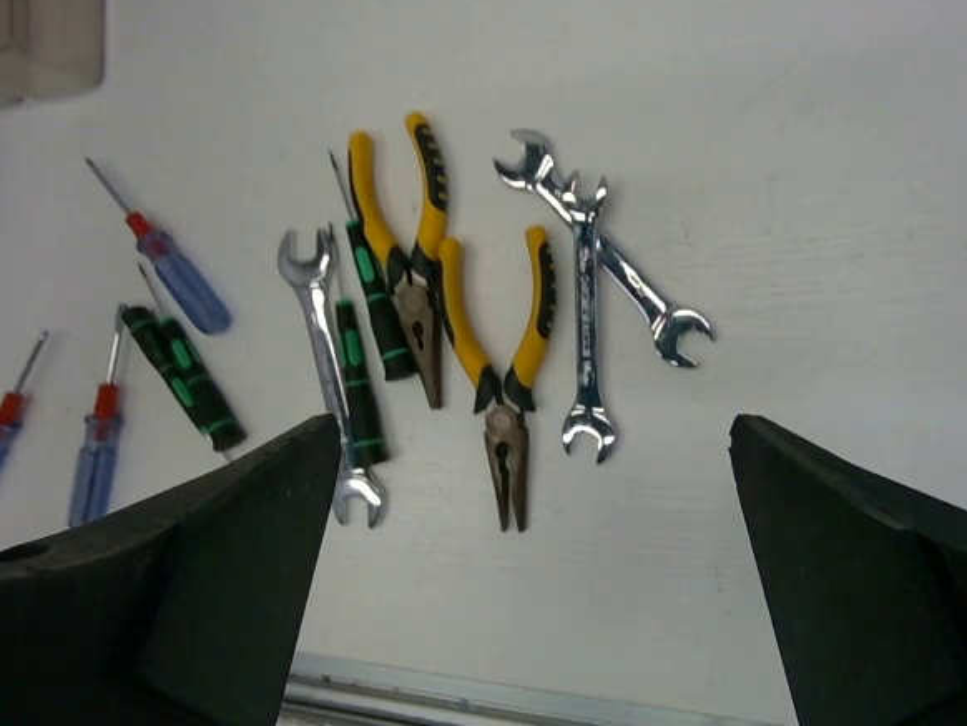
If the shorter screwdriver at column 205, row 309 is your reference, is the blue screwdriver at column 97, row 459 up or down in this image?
down
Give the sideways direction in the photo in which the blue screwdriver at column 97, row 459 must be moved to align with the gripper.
right
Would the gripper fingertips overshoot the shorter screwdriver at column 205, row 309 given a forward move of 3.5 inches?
no
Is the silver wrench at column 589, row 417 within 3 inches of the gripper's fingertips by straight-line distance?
no
